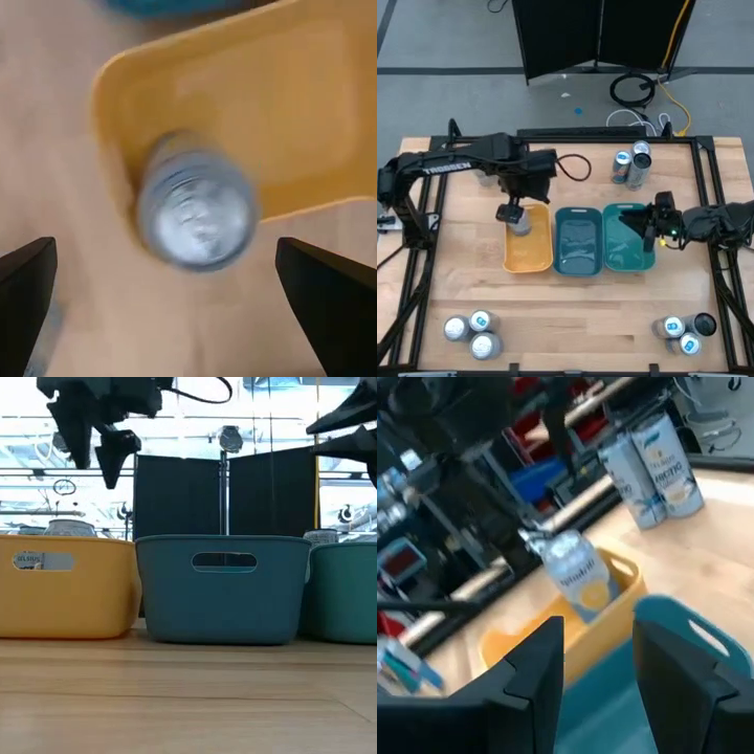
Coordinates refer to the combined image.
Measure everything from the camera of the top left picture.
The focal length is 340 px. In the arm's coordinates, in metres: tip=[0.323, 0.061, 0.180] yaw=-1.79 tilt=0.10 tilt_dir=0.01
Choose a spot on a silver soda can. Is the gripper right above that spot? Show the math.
Silver soda can: at (196, 210)
Spot straight below the gripper: (168, 199)
Gap right in the image: about 0.015 m
Gap up in the image: about -0.006 m
Image right, in the arm's axes = (cos(yaw), sin(yaw)) = (cos(-1.79), sin(-1.79)) = (-0.217, -0.976)
Image up, in the arm's axes = (-sin(yaw), cos(yaw)) = (0.976, -0.217)
Move = gap right * image right + gap up * image up = 0.015 * (-0.217, -0.976) + (-0.006) * (0.976, -0.217) = (-0.009, -0.013) m
New position = tip + move = (0.323, 0.061) + (-0.009, -0.013) = (0.314, 0.048) m
Distance to move = sqrt((-0.009)^2 + (-0.013)^2) = 0.016 m
Lined up (within 0.02 m)? 0.016 < 0.02, so yes
